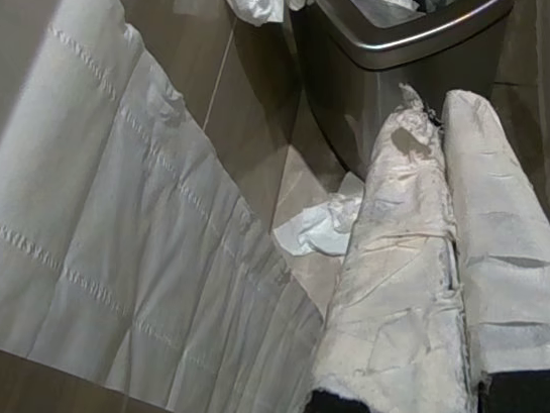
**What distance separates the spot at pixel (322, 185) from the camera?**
By my estimate, the spot at pixel (322, 185) is 80.8 centimetres from the camera.

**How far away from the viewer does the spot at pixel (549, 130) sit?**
In camera coordinates, the spot at pixel (549, 130) has a depth of 78.6 centimetres.

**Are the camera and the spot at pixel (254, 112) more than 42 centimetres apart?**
Yep.

